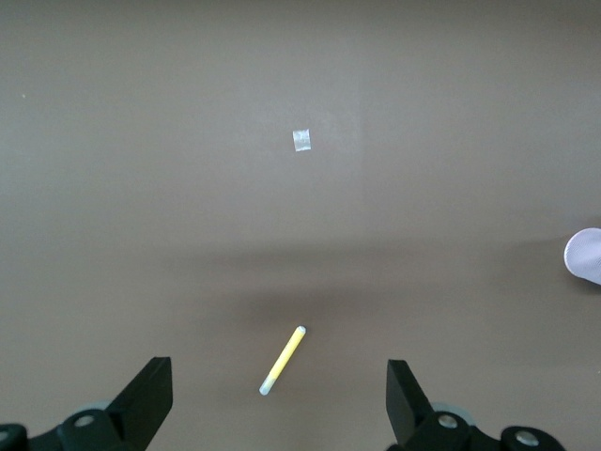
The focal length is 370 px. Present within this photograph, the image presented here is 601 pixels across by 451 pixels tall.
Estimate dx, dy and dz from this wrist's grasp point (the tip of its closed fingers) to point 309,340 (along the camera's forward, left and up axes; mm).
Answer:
(428, -20, -118)

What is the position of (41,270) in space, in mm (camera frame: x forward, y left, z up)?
(578, 419, -65)

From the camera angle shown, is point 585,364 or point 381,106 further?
point 585,364

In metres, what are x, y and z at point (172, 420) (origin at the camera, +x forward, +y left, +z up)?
(0.614, 0.223, -0.325)

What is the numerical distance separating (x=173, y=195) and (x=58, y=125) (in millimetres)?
201

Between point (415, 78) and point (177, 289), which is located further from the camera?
point (177, 289)

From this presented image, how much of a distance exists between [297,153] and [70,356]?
1.640ft

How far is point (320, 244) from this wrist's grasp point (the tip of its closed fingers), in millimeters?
410

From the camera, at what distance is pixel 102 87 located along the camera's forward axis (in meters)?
0.540

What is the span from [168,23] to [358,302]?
1.666 feet

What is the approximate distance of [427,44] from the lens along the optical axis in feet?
1.739

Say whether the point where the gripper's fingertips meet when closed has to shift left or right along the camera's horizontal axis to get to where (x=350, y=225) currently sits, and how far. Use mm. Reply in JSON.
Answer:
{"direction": "right", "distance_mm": 84}

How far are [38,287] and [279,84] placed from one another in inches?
19.69

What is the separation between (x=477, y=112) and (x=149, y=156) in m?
0.500

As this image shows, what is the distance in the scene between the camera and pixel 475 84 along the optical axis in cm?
53.7

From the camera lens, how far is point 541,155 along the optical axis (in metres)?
0.551

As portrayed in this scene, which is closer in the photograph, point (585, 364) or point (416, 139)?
point (416, 139)

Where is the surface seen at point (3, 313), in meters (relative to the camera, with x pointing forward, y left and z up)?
(0.588, 0.489, -0.136)

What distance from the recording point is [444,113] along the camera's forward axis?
21.38 inches

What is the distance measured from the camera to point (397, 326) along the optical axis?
23.16 inches

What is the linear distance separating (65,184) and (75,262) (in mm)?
124

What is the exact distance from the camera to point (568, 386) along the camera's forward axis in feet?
1.977

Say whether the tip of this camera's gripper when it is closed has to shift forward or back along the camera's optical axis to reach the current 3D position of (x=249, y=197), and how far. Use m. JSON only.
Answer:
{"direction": "forward", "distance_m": 0.397}

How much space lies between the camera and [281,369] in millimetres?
590

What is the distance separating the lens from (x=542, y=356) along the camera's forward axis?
0.595 metres
